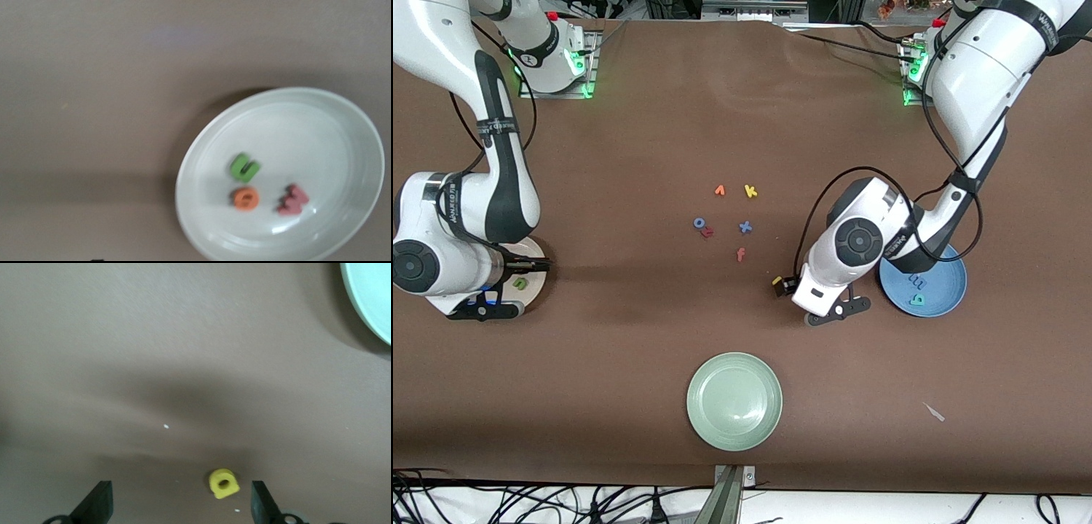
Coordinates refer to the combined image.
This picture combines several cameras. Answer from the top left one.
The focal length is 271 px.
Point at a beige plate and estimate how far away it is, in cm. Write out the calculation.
Pixel: (342, 133)
Opposite edges: (190, 240), (370, 120)
Span in the image = √((370 - 190)² + (240 - 120)²) = 216 px
True span ≈ 19.7 cm
Distance from the camera = focal length × true span / span in the image = 271 × 19.7 / 216 = 24.7 cm
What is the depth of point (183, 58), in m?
0.221
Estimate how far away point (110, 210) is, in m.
0.278
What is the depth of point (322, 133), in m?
0.248
